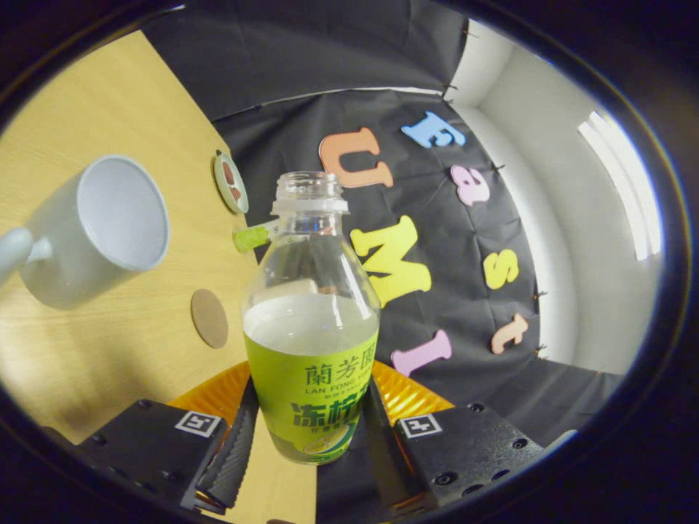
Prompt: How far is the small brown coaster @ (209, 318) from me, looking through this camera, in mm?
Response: It's 332 mm away.

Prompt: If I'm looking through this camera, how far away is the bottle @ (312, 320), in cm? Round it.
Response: 9 cm or so.

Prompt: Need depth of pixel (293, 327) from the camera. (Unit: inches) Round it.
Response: The camera is 3 in from pixel (293, 327).

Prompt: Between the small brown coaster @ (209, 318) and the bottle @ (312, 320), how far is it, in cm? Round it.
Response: My estimate is 34 cm.

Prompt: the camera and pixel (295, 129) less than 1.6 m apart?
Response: Yes

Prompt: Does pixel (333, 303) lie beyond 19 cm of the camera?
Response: No

